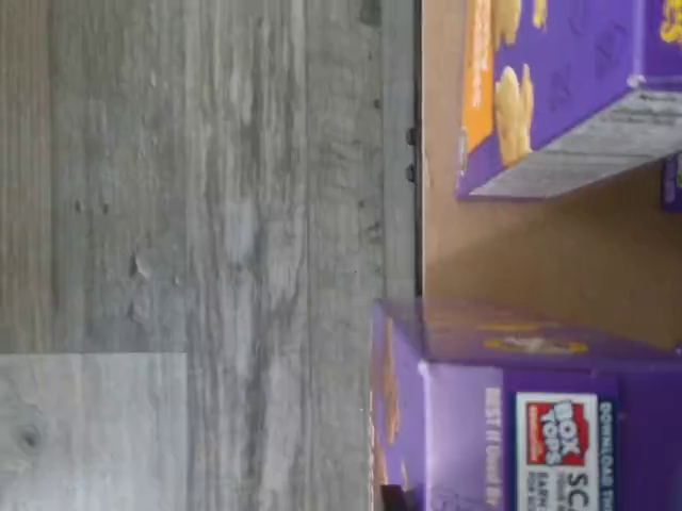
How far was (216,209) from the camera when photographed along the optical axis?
39.7 cm

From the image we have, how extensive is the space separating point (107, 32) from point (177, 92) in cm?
5.6

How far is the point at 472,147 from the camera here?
0.285 meters

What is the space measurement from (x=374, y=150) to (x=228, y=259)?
0.113m

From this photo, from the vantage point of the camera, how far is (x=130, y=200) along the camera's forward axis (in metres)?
0.395

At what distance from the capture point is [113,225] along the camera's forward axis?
0.395 meters

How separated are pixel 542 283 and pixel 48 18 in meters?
0.332

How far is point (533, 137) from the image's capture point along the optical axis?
0.198 m

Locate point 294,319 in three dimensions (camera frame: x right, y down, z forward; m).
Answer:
(-0.035, 0.033, 0.398)

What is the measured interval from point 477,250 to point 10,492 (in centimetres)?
31.6

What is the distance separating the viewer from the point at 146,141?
0.396 meters

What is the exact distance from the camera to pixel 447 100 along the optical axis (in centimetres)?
33.3

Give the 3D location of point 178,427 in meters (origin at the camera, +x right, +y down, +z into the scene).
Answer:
(-0.105, 0.098, 0.395)

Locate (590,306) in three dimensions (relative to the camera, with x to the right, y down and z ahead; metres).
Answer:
(0.123, 0.020, 0.331)

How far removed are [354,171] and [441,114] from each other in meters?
0.082

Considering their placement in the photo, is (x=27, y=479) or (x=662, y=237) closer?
(x=662, y=237)

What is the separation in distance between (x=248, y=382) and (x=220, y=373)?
0.019m

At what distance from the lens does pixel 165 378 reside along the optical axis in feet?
1.297

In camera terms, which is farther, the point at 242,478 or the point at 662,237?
the point at 242,478

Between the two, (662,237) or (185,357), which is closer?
(662,237)

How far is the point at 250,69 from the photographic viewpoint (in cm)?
39.8
